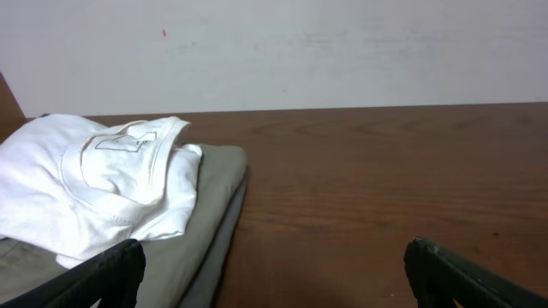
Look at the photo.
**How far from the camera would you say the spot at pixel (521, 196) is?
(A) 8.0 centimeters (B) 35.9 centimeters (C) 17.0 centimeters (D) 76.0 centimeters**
(B) 35.9 centimeters

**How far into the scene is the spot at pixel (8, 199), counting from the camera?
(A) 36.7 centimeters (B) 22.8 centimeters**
(B) 22.8 centimeters

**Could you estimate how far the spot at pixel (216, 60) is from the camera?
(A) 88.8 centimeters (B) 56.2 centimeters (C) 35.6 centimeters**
(B) 56.2 centimeters

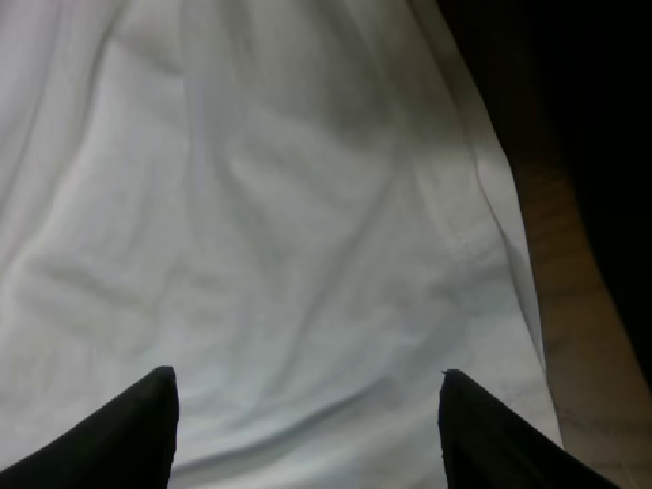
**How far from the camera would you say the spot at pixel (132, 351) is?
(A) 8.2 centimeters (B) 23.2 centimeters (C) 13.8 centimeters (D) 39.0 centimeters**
(B) 23.2 centimeters

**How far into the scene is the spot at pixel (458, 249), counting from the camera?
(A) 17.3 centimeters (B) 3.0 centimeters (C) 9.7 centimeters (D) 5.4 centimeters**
(A) 17.3 centimeters

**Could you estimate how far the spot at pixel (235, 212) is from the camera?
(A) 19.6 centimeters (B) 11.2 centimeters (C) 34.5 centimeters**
(A) 19.6 centimeters

